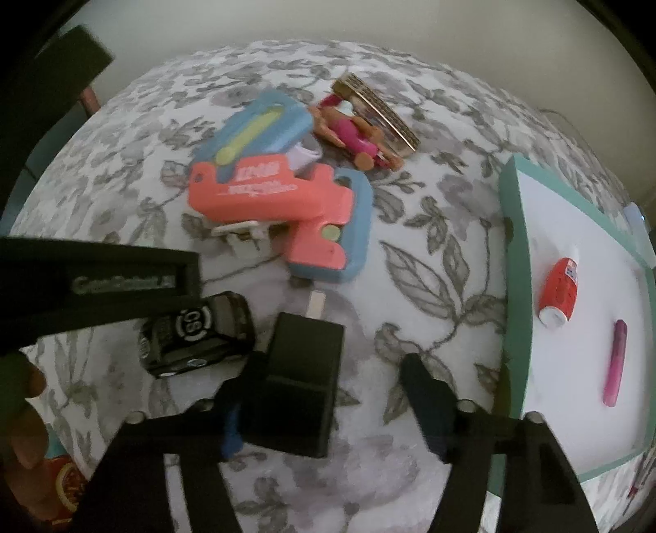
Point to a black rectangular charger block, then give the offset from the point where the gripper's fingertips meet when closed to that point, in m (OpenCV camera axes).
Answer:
[296,380], offset (-0.013, -0.006, -0.051)

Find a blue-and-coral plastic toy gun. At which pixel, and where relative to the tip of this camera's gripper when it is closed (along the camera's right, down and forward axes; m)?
[283,184], offset (-0.023, -0.083, -0.025)

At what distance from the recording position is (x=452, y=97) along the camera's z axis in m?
0.218

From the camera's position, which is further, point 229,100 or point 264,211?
point 229,100

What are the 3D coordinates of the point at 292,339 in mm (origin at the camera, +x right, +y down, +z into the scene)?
(-14, 18, 87)

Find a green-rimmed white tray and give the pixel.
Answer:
(574, 229)

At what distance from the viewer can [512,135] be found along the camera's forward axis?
19.7 centimetres

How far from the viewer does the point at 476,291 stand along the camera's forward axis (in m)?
0.134

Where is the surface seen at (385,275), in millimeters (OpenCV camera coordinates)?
(29, -7, 137)

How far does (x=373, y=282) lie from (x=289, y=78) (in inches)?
11.07

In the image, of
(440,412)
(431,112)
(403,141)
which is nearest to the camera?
(440,412)

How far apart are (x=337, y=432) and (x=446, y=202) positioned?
15.9 cm

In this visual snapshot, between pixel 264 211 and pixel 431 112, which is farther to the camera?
pixel 431 112

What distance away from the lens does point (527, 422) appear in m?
0.056

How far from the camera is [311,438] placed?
0.227ft

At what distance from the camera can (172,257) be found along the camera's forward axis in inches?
2.73

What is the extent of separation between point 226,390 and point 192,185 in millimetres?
96

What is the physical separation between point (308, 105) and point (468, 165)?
16.0cm

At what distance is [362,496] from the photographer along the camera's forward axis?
9.5cm

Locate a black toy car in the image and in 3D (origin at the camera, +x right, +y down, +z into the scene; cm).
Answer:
[197,332], at (-6.0, 1.9, 9.9)

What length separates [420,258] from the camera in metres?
0.141
